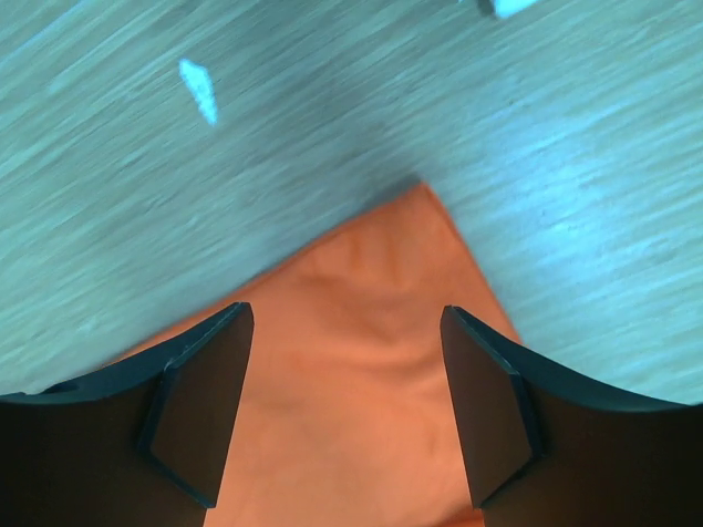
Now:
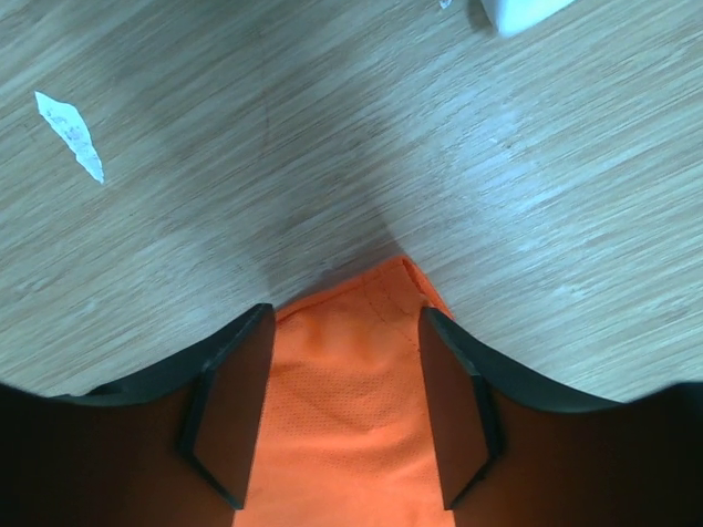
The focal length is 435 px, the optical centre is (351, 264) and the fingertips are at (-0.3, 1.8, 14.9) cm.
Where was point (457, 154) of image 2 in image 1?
[469, 109]
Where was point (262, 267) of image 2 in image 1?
[321, 194]
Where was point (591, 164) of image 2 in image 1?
[579, 118]
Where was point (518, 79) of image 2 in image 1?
[516, 51]
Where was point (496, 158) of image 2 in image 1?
[500, 112]
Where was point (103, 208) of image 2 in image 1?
[212, 144]
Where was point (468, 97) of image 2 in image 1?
[478, 65]
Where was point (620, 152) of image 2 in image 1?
[602, 108]
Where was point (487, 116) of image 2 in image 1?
[493, 80]
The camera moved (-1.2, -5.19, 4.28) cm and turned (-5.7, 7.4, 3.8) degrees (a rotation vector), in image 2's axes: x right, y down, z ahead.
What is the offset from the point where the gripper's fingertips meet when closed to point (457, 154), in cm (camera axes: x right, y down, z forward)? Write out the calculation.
Match in image 1: (469, 109)
Lens distortion: small
Without the rotation = (469, 109) rotated by (5.7, -7.4, -3.8) degrees = (402, 57)
Parallax in y = 57 - 154 = -97 px
Pixels from centre = 57 - 264 = -207 px
Depth = (focal length * move down - pixels from centre * move ahead) / parallax = (435 * (-5.19) - (-207) * 4.28) / (-97) = (-2257.65 - (-885.96)) / (-97) = -1371.69 / (-97) = 14.1 cm
Right of the camera = (x - centre x) * depth / focal length = (457 - 351) * 14.1 / 435 = 3.4 cm
Down from the camera = (y - centre y) * depth / focal length = (154 - 264) * 14.1 / 435 = -3.6 cm
Offset = (right, down, depth) - fingertips = (3.4, -3.6, 14.1) - (-0.3, 1.8, 14.9) = (3.7, -5.4, -0.8) cm
If I closed now, would that point be between the fingertips? no
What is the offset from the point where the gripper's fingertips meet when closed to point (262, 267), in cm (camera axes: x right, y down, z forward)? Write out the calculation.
Match in image 1: (321, 194)
Lens distortion: small
Without the rotation = (321, 194) rotated by (5.7, -7.4, -3.8) degrees = (256, 151)
Parallax in y = 151 - 267 = -116 px
Pixels from centre = 151 - 264 = -113 px
Depth = (focal length * move down - pixels from centre * move ahead) / parallax = (435 * (-5.19) - (-113) * 4.28) / (-116) = (-2257.65 - (-483.64)) / (-116) = -1774.01 / (-116) = 15.3 cm
Right of the camera = (x - centre x) * depth / focal length = (262 - 351) * 15.3 / 435 = -3.1 cm
Down from the camera = (y - centre y) * depth / focal length = (267 - 264) * 15.3 / 435 = 0.1 cm
Offset = (right, down, depth) - fingertips = (-3.1, 0.1, 15.3) - (-0.3, 1.8, 14.9) = (-2.8, -1.7, 0.4) cm
If I closed now, would that point be between the fingertips? no
